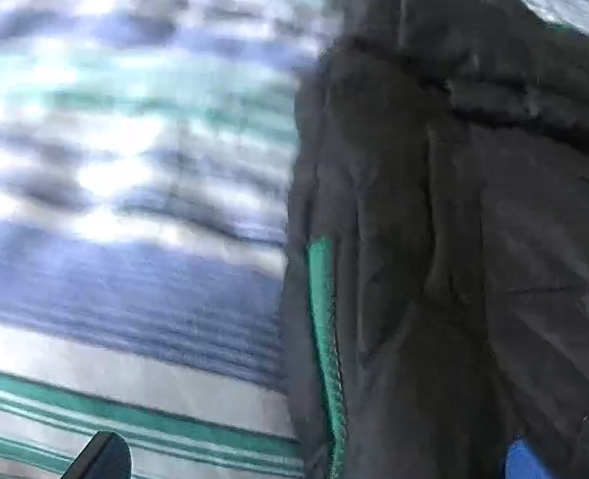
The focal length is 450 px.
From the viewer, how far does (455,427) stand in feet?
0.351

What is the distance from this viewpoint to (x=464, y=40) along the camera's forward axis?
26.6 centimetres

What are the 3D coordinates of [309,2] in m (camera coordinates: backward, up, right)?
(-0.358, 0.208, 0.011)

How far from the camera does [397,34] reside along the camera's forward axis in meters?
0.271

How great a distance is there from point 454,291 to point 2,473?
0.165 metres

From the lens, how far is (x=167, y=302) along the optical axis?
0.474ft

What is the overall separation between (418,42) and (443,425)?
245 millimetres

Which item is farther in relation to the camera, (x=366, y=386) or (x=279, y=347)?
(x=279, y=347)

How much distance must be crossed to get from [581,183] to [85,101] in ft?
0.927

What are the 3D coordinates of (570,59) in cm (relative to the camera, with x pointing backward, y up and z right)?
(-30.6, 15.9, 22.3)

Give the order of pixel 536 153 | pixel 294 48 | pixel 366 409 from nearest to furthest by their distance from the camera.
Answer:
1. pixel 366 409
2. pixel 536 153
3. pixel 294 48

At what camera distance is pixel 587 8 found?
86.2 centimetres

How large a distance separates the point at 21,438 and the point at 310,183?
13.5 cm

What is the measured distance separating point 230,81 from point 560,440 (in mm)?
241

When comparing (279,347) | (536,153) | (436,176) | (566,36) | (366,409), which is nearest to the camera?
(366,409)

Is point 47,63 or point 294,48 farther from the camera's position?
point 294,48

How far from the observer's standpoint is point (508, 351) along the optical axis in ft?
0.459

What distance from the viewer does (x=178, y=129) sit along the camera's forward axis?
22.3cm

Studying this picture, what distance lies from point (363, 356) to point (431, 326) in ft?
0.093

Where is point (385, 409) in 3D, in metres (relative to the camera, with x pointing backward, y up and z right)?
(-0.105, -0.042, 0.022)

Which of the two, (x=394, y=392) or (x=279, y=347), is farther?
(x=279, y=347)

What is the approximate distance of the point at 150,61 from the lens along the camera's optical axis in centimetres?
25.6

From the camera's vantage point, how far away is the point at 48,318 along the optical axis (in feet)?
0.431
